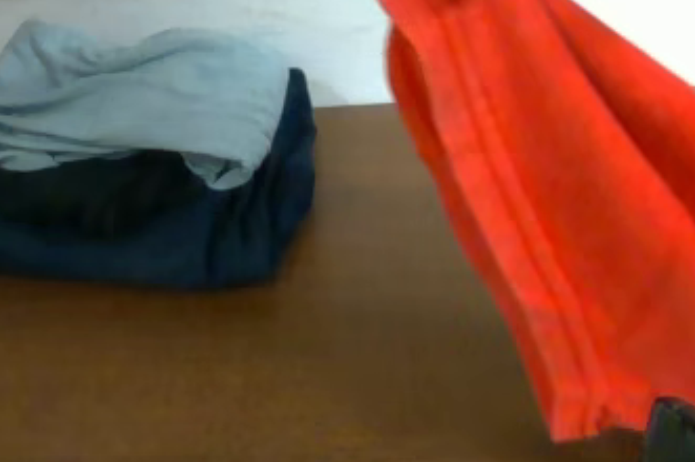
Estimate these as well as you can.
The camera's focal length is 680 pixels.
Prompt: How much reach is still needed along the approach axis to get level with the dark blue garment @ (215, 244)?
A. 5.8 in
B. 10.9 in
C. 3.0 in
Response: B

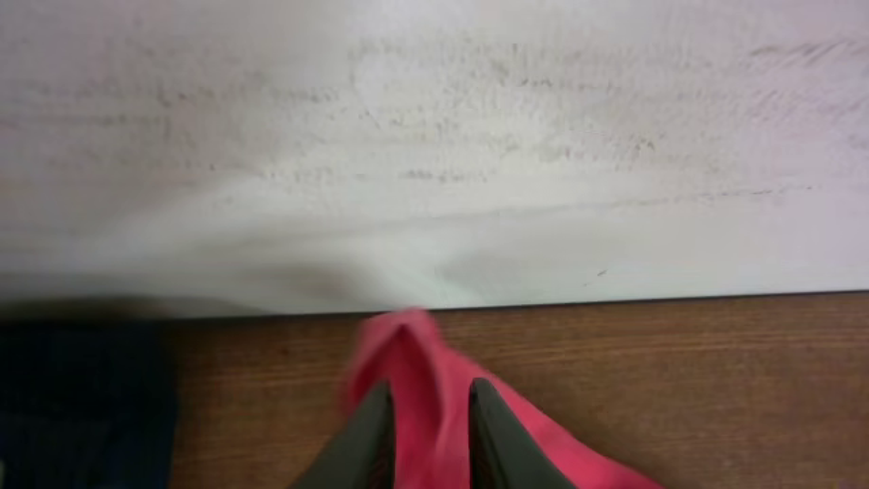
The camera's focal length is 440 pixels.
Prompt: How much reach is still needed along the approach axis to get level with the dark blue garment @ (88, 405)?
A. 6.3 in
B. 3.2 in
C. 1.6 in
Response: C

